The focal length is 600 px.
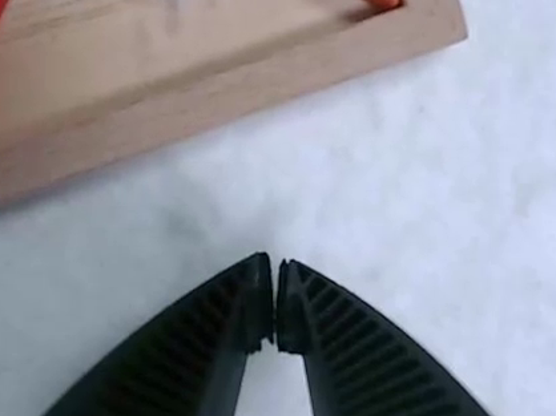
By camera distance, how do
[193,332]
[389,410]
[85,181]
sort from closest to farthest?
1. [389,410]
2. [193,332]
3. [85,181]

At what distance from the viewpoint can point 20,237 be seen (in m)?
0.147

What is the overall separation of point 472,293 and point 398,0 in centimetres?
7.5

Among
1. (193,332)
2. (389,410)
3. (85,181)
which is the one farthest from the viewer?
(85,181)

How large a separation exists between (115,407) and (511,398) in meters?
0.107

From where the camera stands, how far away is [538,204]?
0.500ft

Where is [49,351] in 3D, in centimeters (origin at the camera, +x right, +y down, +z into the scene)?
(-5.5, 3.5, 14.8)

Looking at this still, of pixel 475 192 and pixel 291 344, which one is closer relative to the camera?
pixel 291 344

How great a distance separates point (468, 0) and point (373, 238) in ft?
0.213

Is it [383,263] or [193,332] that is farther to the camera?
[383,263]

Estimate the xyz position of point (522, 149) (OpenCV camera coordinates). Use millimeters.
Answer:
(63, -15, 152)

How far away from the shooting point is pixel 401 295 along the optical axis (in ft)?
0.499

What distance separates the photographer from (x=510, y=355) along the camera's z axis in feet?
0.504

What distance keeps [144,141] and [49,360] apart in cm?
5.9

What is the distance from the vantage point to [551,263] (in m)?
0.153

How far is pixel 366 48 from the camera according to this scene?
13.3 centimetres

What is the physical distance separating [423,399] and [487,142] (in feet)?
0.266

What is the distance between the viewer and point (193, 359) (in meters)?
0.104

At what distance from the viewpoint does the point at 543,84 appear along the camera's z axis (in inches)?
5.96

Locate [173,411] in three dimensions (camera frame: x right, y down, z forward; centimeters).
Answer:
(-1.6, 3.0, 9.1)

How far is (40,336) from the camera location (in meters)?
0.148

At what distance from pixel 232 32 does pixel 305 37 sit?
0.017 meters
